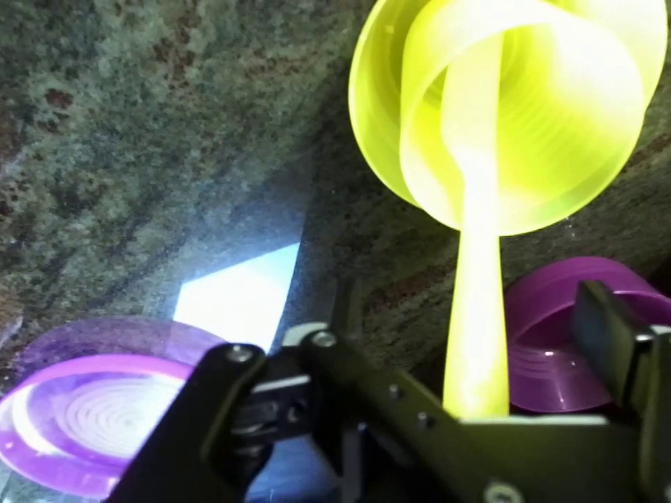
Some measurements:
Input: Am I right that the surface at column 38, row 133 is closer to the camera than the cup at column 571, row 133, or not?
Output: No.
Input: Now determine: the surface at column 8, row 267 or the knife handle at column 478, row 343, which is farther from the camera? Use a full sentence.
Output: As for the surface at column 8, row 267 and the knife handle at column 478, row 343, the farther away is the surface at column 8, row 267.
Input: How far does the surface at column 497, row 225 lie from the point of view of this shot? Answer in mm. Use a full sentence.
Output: The surface at column 497, row 225 appears at a camera distance of 180 mm.
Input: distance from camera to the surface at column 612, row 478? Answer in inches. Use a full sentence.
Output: From where the picture was taken, the surface at column 612, row 478 is about 3.1 in away.
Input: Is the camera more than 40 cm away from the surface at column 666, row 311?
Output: No.
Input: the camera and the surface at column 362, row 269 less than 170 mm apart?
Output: No.
